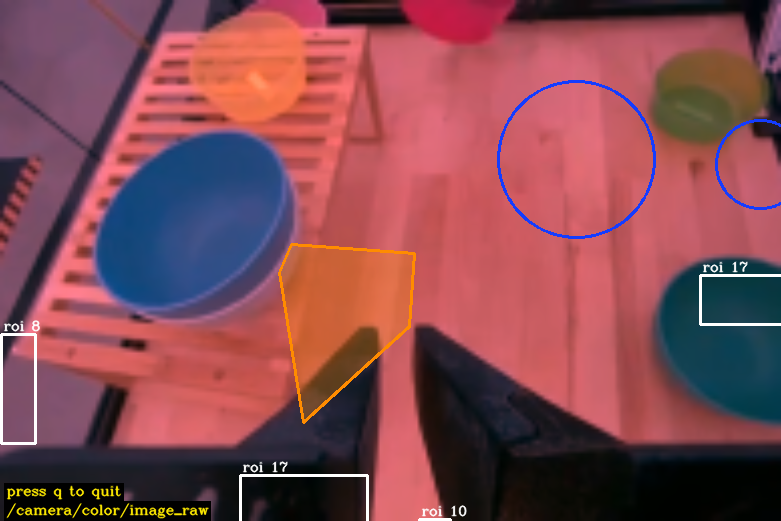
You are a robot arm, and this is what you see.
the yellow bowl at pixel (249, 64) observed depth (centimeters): 49.7
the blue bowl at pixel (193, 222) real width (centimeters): 14.6
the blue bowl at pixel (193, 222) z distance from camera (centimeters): 38.4
